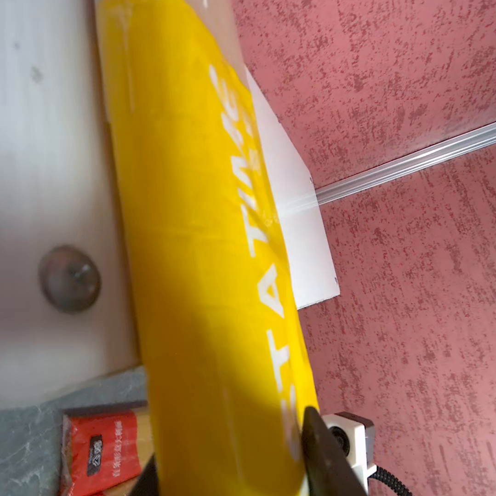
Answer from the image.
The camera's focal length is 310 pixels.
Hey, is the hand aimed at the pack at 205,259 to within about 2 cm?
=> nope
